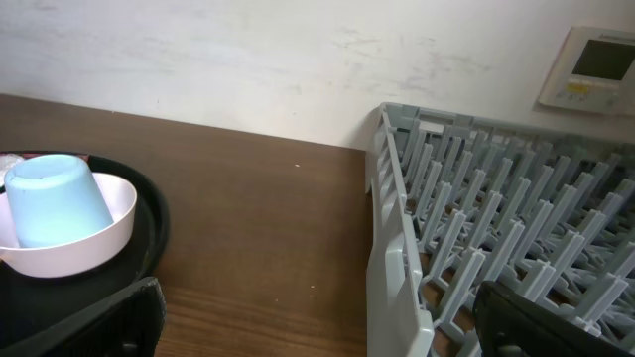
[request] What lateral offset separates the white bowl seen at (64, 259) from the gripper's fingertips in centimetres? Use a full sentence.
[reply] To be in line with the white bowl seen at (64, 259), the fingertips should slide 20.6 centimetres left.
[request] Determine the axial distance between the fingertips and the white bowl seen at (64, 259). In centimetres, please. Use a full sentence.
[reply] Along the tool axis, the white bowl seen at (64, 259) sits beyond the tool tip by 13.7 centimetres.
[request] Relative to my fingertips, how far to the side is the blue cup seen at (61, 213) in centimetres? Use a full sentence.
[reply] Compared with the fingertips, the blue cup seen at (61, 213) sits off to the side by 20.7 centimetres left.
[request] Report the distance the blue cup seen at (61, 213) lies ahead of the fingertips along the gripper's heading. In centimetres, please. Use a full sentence.
[reply] Moving straight along its axis, the tool tip reaches the level of the blue cup seen at (61, 213) after 15.0 centimetres.
